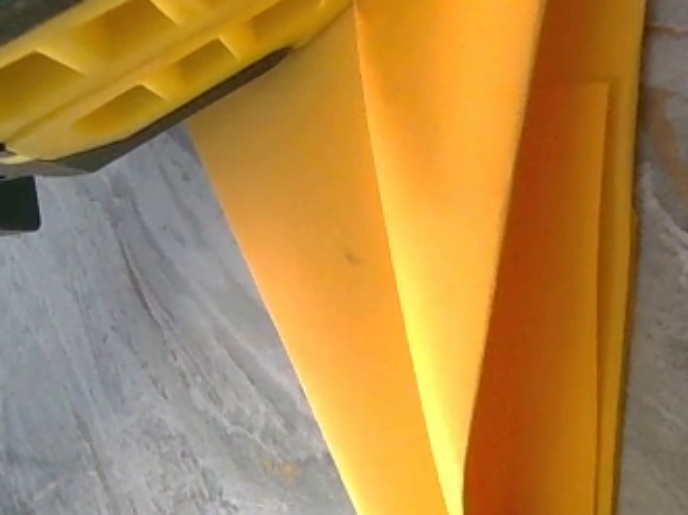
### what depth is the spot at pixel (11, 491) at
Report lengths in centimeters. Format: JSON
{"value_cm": 28.0}

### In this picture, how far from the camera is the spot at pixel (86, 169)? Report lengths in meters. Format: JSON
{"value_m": 0.119}

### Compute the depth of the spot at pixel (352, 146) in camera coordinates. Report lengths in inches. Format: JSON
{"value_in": 4.5}

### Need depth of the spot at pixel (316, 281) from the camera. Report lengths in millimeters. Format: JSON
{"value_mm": 125}

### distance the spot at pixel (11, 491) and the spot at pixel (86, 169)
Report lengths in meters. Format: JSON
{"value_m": 0.197}

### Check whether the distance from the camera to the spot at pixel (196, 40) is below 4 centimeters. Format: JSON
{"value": false}

